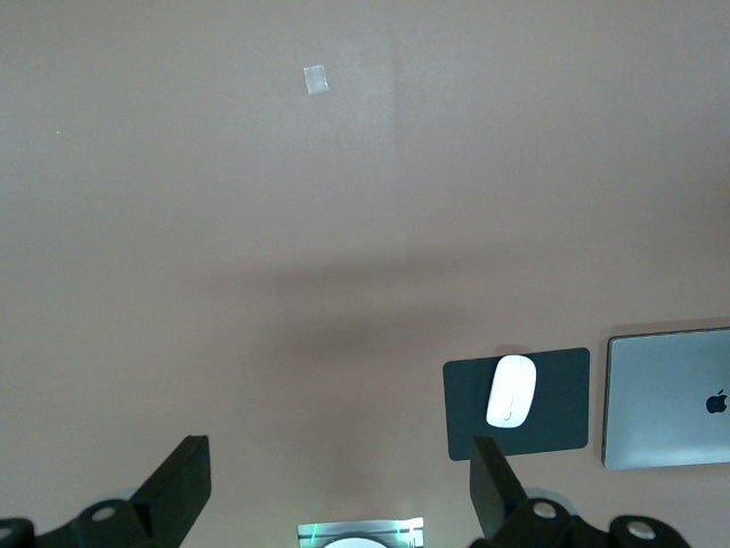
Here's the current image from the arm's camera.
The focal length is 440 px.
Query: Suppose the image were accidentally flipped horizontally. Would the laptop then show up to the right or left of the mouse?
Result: left
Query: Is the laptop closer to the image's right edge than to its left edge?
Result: yes
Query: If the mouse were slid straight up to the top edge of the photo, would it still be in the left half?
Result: no
